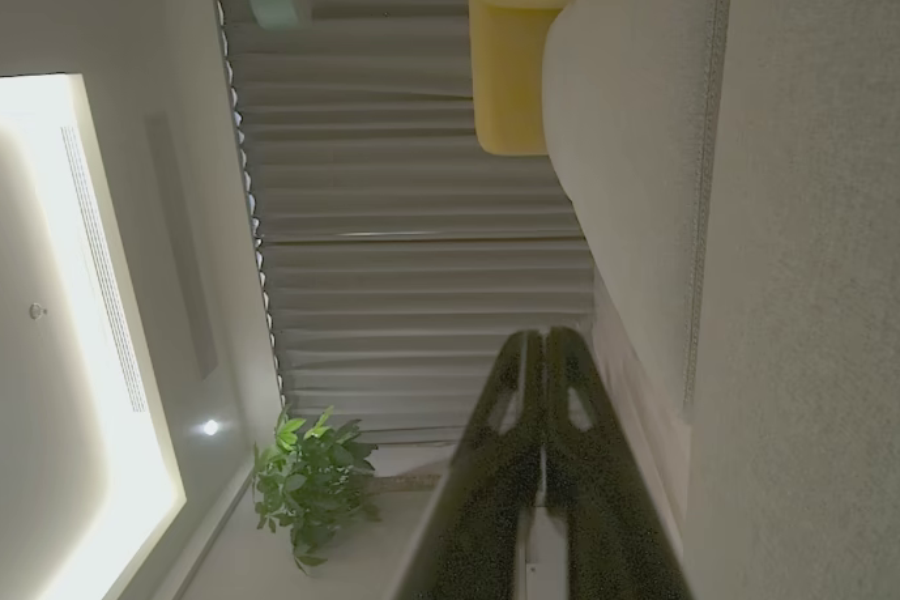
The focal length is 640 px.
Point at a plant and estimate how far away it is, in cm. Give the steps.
Pixel: (312, 469)
Edge pixels: (313, 426), (318, 564)
Size in the image = √((318 - 313)² + (564 - 426)²) = 138 px
Physical size ≈ 73.9 cm
Distance from the camera = focal length · physical size / size in the image = 640 · 73.9 / 138 = 342.7 cm
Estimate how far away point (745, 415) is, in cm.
32.2
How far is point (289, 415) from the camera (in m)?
4.295
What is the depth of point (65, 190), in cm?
272.1
